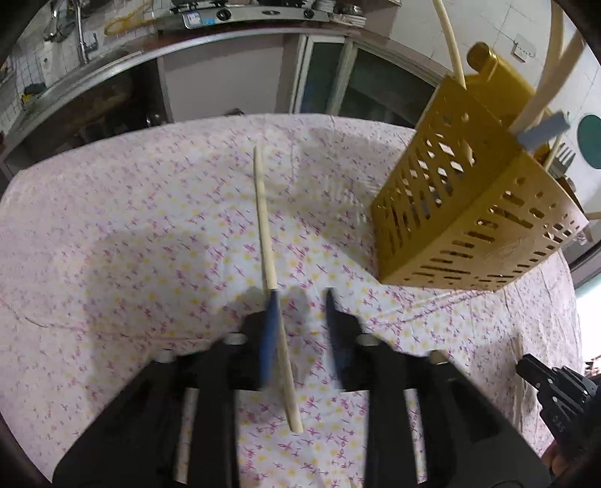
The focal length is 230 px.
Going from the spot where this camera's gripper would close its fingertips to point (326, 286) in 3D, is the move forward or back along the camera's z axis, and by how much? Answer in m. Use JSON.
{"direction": "forward", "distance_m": 0.019}

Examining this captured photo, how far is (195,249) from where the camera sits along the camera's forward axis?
144mm

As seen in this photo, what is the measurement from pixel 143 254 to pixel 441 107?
0.211 metres

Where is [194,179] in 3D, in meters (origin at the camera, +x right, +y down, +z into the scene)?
(-0.088, -0.050, 0.174)

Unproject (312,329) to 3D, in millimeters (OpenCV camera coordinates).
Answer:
(8, 55, 134)

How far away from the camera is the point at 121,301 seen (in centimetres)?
11.5

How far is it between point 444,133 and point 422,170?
29 mm

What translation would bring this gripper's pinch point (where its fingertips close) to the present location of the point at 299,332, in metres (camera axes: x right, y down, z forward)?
(0.000, 0.021, 0.001)

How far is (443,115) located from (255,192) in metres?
0.143

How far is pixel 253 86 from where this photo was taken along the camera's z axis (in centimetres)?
83.9

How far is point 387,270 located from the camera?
0.494 feet

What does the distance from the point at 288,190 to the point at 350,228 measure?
0.057m

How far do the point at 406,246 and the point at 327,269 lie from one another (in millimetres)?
55

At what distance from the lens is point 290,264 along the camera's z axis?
0.502ft

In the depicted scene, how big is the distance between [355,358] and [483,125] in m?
0.111

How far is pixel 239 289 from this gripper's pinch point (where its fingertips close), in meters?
0.038

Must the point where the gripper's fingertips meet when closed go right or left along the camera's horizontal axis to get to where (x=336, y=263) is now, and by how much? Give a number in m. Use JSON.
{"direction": "right", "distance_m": 0.026}

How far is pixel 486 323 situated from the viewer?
15.3 cm

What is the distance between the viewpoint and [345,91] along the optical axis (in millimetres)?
1105

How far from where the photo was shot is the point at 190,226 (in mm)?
152

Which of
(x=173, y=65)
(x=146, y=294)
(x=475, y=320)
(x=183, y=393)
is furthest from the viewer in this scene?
(x=173, y=65)

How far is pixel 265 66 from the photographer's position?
78.0 centimetres

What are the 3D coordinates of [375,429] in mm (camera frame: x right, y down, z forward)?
(19, 47, 41)

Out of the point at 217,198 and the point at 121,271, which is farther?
the point at 217,198

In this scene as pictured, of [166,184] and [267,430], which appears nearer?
[267,430]

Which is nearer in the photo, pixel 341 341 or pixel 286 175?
pixel 341 341

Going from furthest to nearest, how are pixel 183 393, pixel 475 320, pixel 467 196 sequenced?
pixel 475 320, pixel 467 196, pixel 183 393
